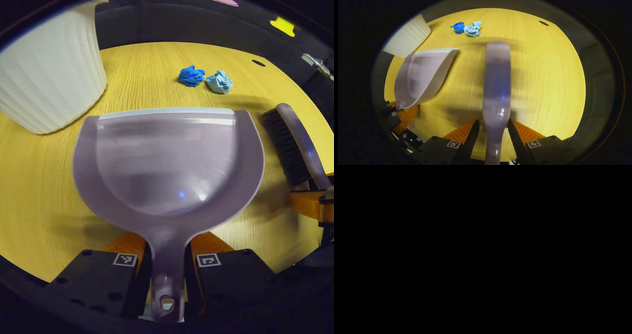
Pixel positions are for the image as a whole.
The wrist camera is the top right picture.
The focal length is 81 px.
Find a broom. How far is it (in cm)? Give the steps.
Pixel: (496, 81)
Edges: (482, 108), (510, 109)
Size in the image = √((510 − 482)² + (109 − 108)²) = 28 px
Actual size ≈ 3.9 cm
Depth = focal length × actual size ÷ size in the image = 81 × 3.9 ÷ 28 = 11.3 cm
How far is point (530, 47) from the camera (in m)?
0.15
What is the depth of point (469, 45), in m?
0.15
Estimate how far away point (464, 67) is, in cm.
15.0
